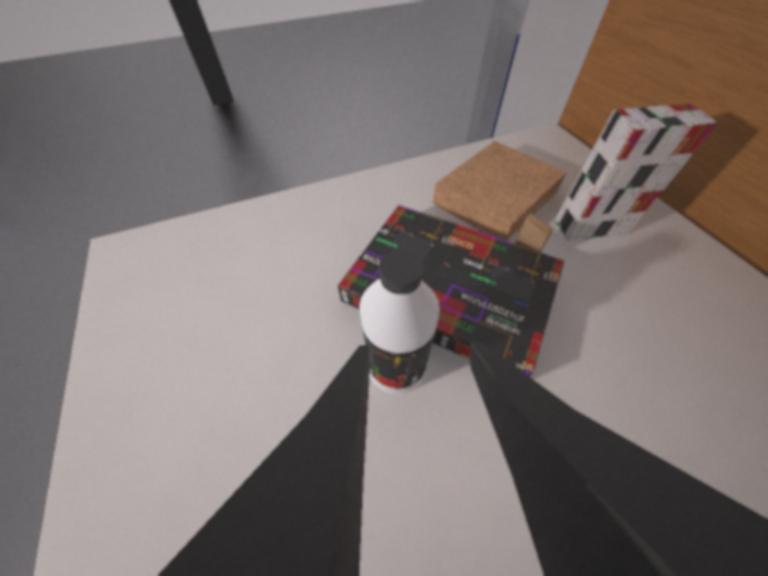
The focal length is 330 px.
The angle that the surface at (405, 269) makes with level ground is 0°.
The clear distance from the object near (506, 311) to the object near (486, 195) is 2.6 centimetres.
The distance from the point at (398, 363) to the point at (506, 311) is 15.0 centimetres.
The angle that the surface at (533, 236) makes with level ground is 90°.
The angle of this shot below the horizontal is 54°.
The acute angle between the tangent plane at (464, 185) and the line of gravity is 90°.
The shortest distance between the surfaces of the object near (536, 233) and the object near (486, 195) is 1.6 centimetres.
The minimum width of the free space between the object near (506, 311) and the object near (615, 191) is 7.4 centimetres.
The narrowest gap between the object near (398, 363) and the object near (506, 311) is 1.0 centimetres.
